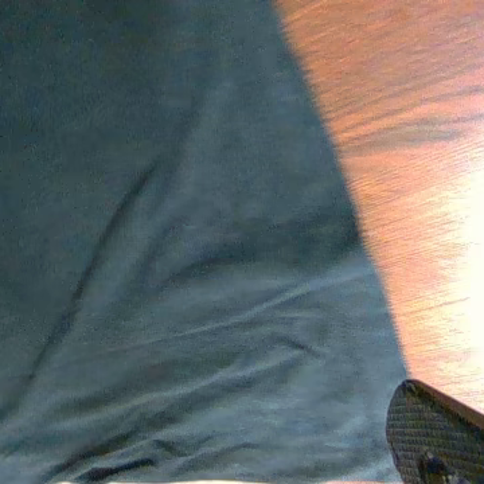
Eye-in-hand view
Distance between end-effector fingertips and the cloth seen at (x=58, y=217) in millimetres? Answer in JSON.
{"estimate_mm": 171}
